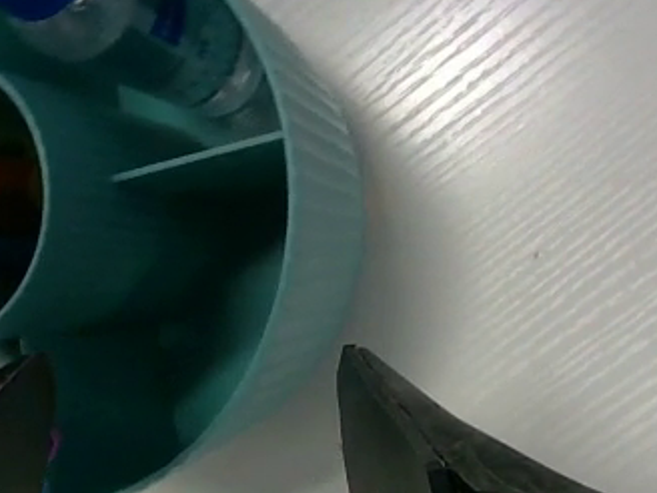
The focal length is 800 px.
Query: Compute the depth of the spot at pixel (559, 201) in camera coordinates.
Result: Estimated at 24.2 cm.
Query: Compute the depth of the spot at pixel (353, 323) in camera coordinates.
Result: Estimated at 25.6 cm.
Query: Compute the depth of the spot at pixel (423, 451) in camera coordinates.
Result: Estimated at 9.6 cm.
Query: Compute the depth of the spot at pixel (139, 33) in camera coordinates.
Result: Estimated at 16.3 cm.
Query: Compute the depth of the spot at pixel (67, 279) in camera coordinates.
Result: Estimated at 16.2 cm.
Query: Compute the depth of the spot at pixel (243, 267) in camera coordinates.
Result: Estimated at 25.6 cm.
